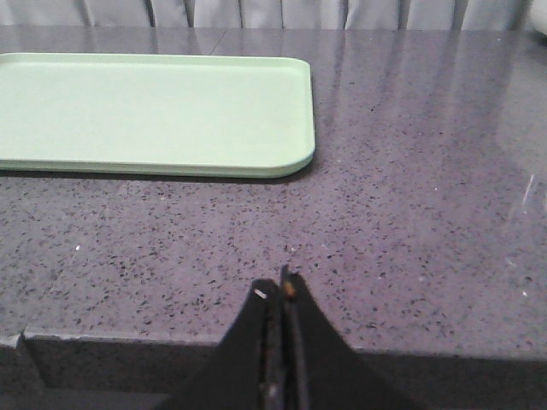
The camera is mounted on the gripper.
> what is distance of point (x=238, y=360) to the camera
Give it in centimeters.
approx. 7 cm
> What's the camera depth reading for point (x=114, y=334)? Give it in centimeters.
approx. 18 cm
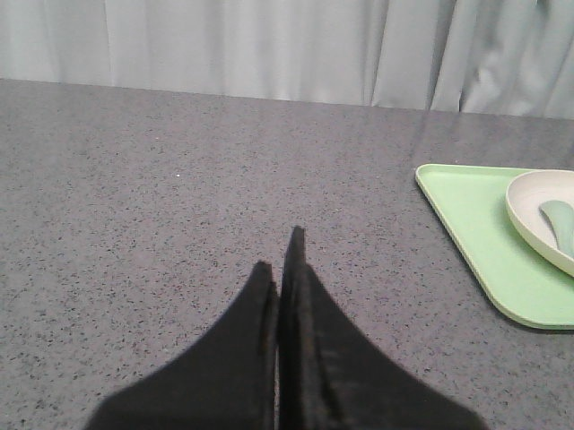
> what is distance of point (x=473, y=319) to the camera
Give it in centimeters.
approx. 37 cm
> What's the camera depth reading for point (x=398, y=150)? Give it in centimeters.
approx. 64 cm
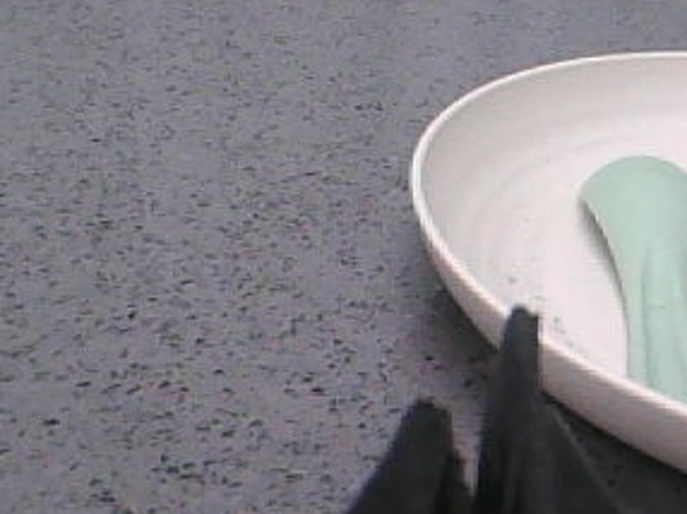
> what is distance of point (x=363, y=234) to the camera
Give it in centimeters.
approx. 33 cm
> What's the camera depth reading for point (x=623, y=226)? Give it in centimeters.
approx. 31 cm
